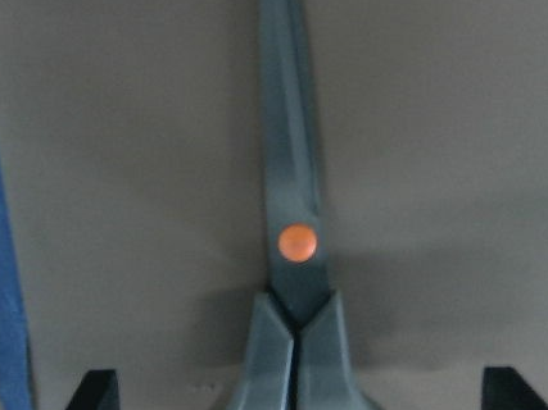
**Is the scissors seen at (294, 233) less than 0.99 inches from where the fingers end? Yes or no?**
No

